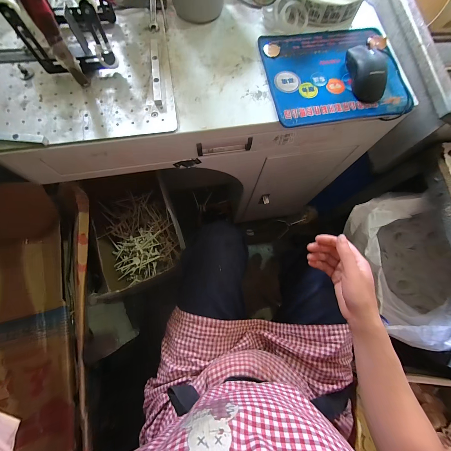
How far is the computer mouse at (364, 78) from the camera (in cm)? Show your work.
Edge pixels: (366, 45), (366, 103)
Real size ~ 10.6 cm
Apparent size = 103 - 45 = 58 px
Focal length ~ 220 px
Distance from the camera = focal length * real size / apparent size = 220 * 10.6 / 58 = 40.2 cm
